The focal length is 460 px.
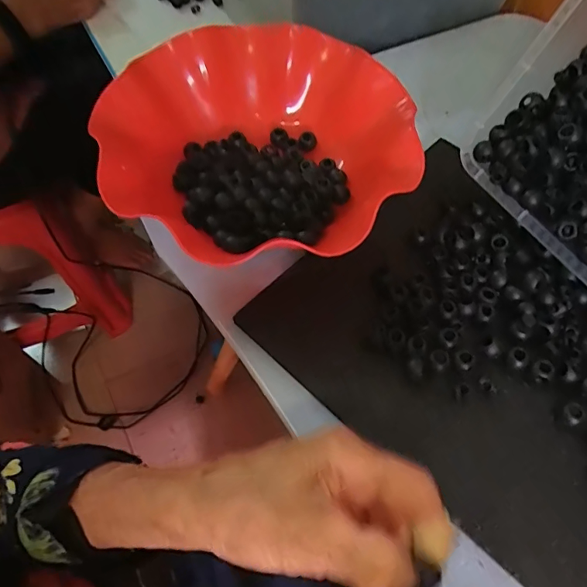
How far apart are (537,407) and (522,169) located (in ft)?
0.519

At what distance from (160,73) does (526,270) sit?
29.4 centimetres

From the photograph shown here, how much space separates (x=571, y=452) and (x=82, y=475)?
0.281 metres

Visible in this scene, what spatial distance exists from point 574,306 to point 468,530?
0.551 feet

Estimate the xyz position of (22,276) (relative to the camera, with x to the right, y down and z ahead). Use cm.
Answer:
(-61.8, -3.8, 105.8)

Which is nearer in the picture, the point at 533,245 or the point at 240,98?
the point at 533,245

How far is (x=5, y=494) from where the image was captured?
249mm

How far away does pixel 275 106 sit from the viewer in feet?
1.350

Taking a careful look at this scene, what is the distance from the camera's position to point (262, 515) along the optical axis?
0.646 ft

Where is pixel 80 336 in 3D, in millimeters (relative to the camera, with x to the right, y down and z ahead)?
(-454, 92, 993)

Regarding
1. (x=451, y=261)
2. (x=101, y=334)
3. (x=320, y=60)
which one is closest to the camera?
(x=451, y=261)

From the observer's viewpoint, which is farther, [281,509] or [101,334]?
[101,334]

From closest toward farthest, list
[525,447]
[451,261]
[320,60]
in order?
1. [525,447]
2. [451,261]
3. [320,60]

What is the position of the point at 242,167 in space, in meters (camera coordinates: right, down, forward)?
(-0.041, -0.100, 0.371)

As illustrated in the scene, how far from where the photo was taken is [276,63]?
0.397 m

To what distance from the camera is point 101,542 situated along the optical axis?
24.4 cm

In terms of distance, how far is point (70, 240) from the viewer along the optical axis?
2.647ft

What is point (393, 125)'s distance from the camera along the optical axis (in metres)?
0.345

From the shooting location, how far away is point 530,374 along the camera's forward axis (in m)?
0.297

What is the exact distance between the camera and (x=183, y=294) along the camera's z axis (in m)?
1.078

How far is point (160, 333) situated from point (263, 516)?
3.001ft

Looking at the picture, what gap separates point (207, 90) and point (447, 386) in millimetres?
310

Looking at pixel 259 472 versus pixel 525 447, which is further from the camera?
pixel 525 447
